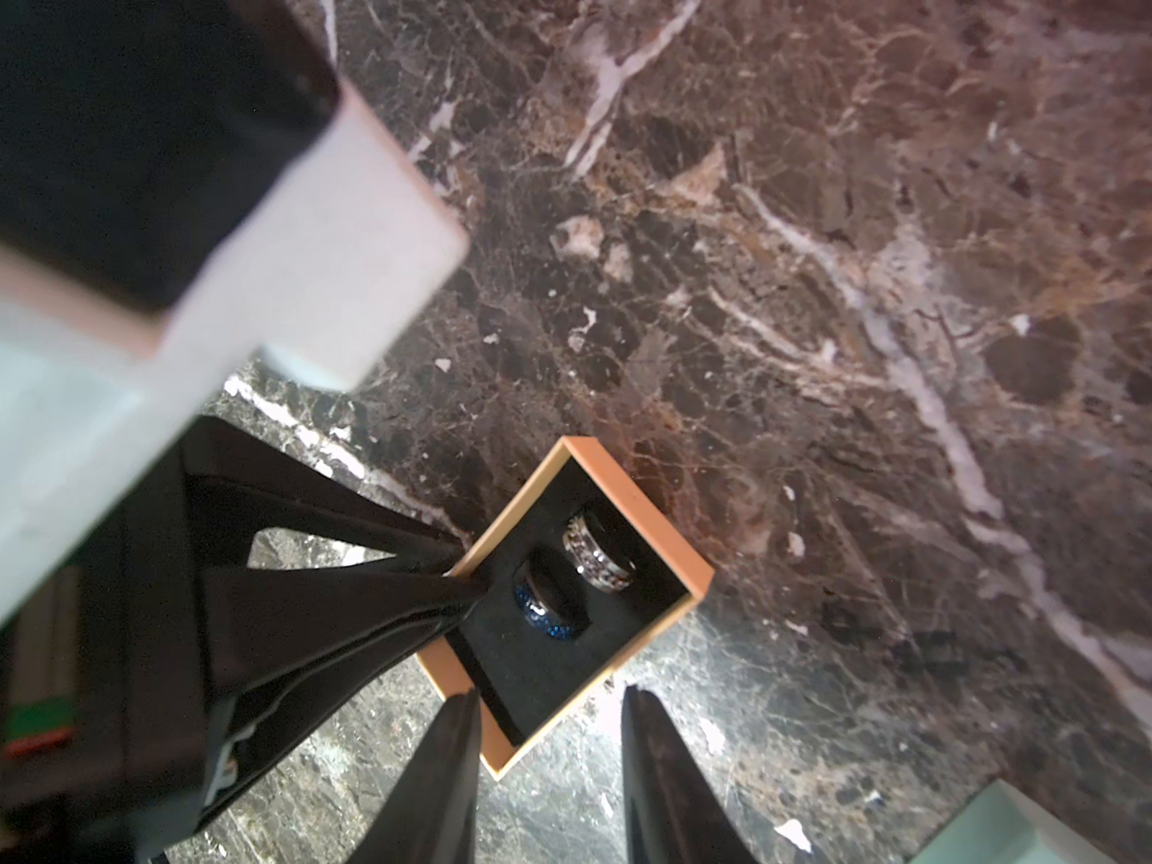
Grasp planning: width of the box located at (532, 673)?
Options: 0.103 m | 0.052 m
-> 0.052 m
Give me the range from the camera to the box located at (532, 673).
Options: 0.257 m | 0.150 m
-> 0.150 m
